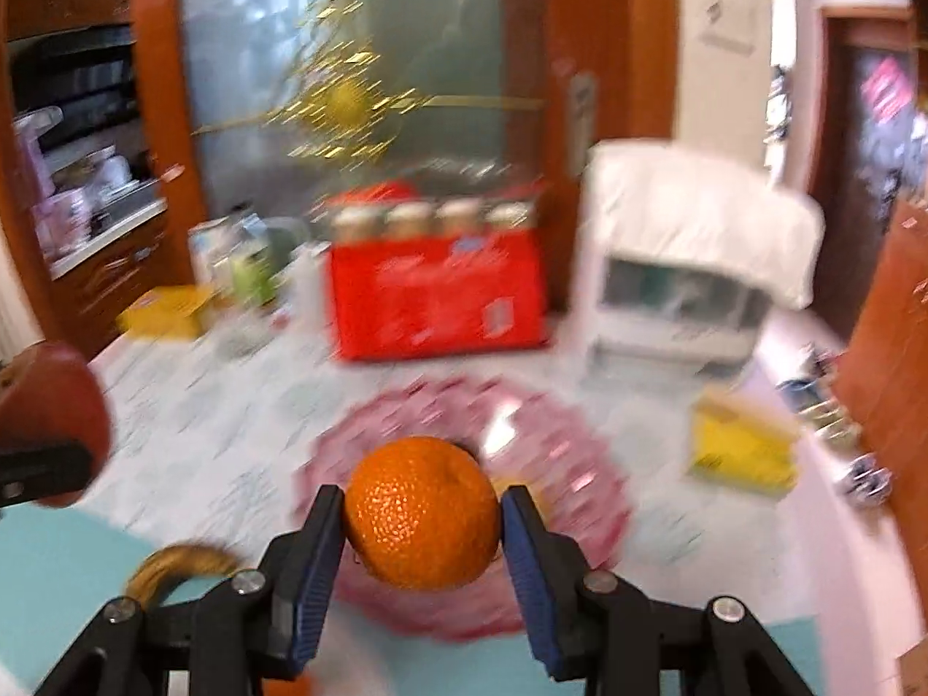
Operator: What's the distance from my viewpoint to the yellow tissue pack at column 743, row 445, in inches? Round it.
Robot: 15 in
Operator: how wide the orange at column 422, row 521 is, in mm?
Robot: 39 mm
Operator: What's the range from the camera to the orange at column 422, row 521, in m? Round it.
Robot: 0.10 m
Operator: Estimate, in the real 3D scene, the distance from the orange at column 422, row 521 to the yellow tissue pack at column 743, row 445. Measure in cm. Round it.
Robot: 44 cm
